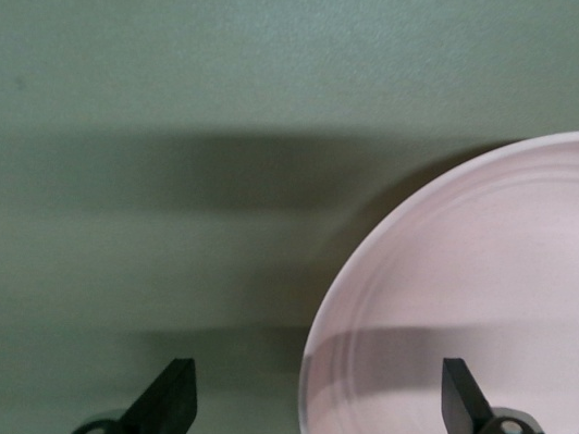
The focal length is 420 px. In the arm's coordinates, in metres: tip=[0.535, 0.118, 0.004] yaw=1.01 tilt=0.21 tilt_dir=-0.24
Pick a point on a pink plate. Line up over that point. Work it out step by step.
Pink plate: pixel (534, 264)
Spot straight below the gripper: (319, 368)
Gap right in the picture ~ 0.089 m
Gap up in the picture ~ 0.033 m
Picture right, in the arm's axes = (cos(yaw), sin(yaw)) = (cos(1.01), sin(1.01)) = (0.532, 0.847)
Picture up, in the arm's axes = (-sin(yaw), cos(yaw)) = (-0.847, 0.532)
Move = gap right * picture right + gap up * picture up = 0.089 * (0.532, 0.847) + 0.033 * (-0.847, 0.532) = (0.019, 0.093) m
Target = tip + move = (0.535, 0.118) + (0.019, 0.093) = (0.554, 0.211) m
Distance to move = sqrt(0.019**2 + 0.093**2) = 0.095 m
Already lined up (within 0.02 m)? 0.095 >= 0.02, so no
